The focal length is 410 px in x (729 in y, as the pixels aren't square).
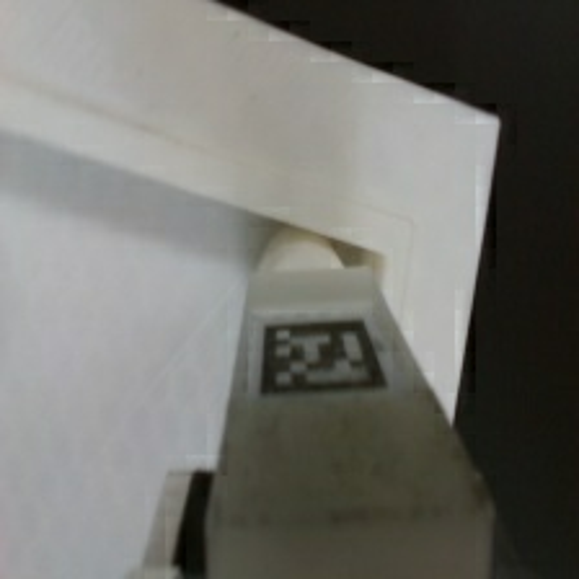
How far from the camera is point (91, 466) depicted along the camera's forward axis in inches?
5.68

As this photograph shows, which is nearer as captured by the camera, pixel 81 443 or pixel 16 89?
pixel 16 89

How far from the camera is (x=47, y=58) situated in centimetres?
10.1

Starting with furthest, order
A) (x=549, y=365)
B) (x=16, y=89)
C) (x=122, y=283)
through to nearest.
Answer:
(x=549, y=365)
(x=122, y=283)
(x=16, y=89)

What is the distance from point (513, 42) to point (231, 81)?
0.321 ft

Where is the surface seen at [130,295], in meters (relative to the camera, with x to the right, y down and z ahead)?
(-0.055, 0.002, 0.137)

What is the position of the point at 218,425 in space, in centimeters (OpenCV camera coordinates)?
(-2.7, 2.8, 14.7)

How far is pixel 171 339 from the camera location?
14.1 centimetres

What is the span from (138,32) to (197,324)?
0.191 feet

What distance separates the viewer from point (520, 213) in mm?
148

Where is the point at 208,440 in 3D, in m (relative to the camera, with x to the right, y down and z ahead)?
(-0.031, 0.032, 0.147)

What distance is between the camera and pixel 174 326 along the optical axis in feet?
0.46

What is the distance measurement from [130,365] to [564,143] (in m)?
0.16

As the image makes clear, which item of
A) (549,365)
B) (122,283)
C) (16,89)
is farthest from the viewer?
(549,365)

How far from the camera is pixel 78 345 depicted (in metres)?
0.14

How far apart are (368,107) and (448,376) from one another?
0.05m

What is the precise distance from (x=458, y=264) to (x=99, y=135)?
0.10 m

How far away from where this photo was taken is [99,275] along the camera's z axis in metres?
0.14

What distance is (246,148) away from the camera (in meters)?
0.11

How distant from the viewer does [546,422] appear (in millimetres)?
160

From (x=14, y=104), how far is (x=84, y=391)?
60 millimetres

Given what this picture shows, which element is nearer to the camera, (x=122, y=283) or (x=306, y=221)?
(x=306, y=221)
